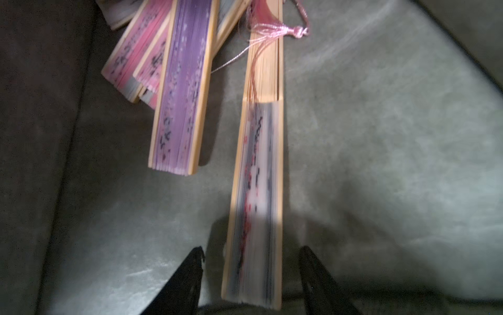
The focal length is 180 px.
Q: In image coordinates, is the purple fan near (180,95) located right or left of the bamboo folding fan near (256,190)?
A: left
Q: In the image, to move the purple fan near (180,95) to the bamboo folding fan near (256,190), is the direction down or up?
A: down
